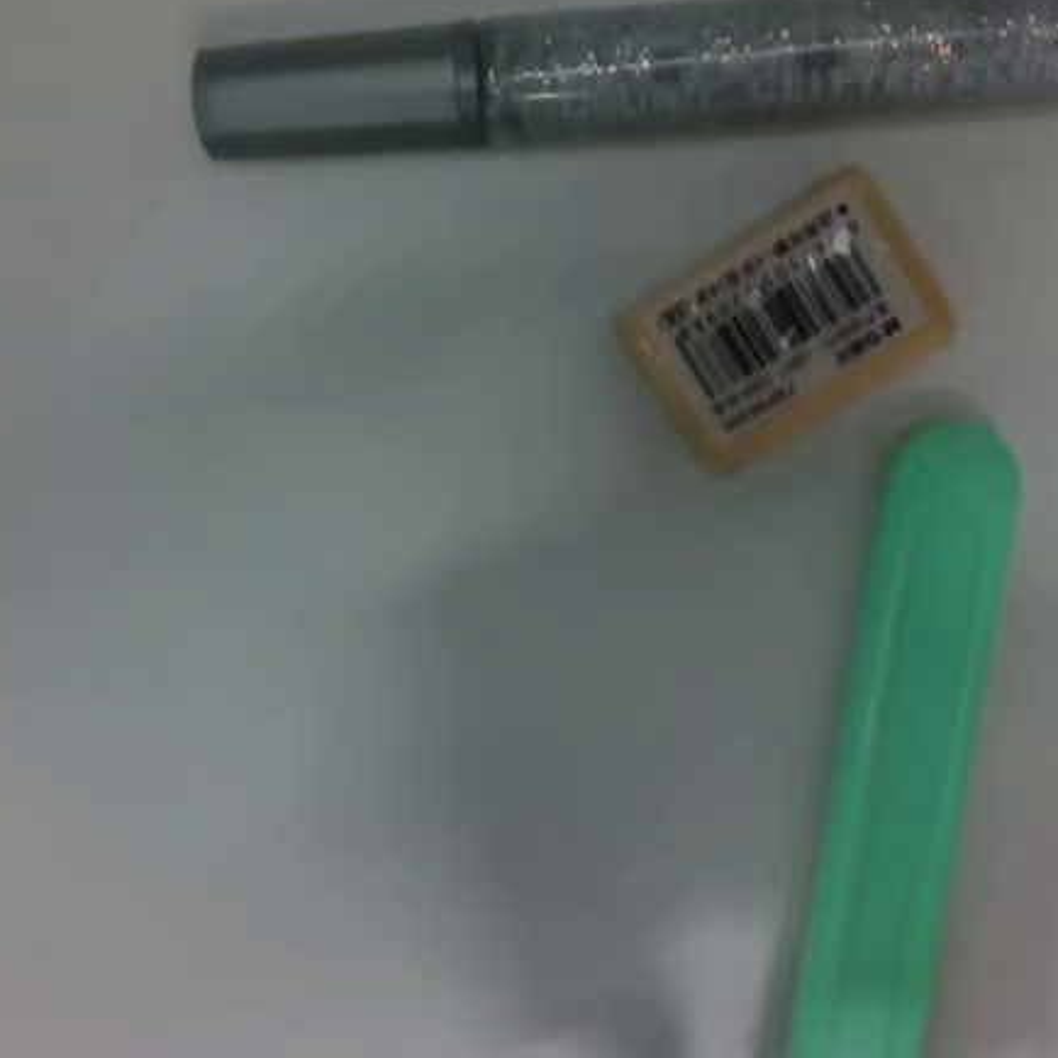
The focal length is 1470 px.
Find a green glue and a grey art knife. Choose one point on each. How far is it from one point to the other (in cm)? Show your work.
Green glue: at (908, 715), depth ≈ 17.3 cm
Grey art knife: at (713, 62), depth ≈ 16.1 cm
Difference in the image plane ≈ 7.7 cm
Depth difference = 17.3 - 16.1 = 1.2 cm
Distance = √(difference in the image plane² + depth difference²) = √(7.7² + 1.2²) = 7.8 cm
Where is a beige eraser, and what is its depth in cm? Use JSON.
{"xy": [786, 320], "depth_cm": 16.4}
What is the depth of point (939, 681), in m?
0.17
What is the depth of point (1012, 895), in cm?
18.0
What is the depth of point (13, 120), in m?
0.18
